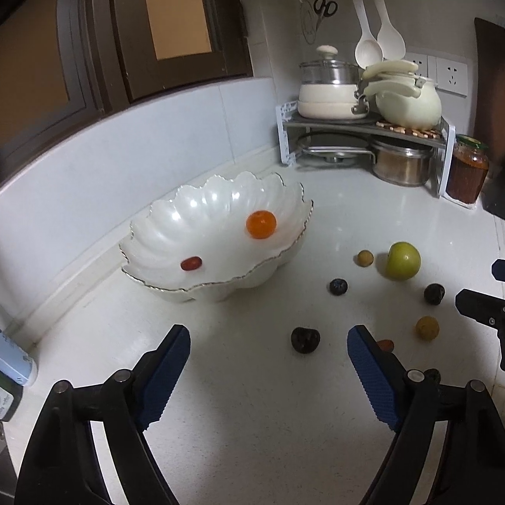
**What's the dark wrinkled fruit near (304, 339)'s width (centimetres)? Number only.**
2.8

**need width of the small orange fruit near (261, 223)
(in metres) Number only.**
0.045

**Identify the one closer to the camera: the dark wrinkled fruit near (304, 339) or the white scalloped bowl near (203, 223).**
dark wrinkled fruit

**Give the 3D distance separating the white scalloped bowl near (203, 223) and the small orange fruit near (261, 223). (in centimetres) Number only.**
12.9

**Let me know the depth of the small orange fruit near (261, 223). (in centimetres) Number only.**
35.0

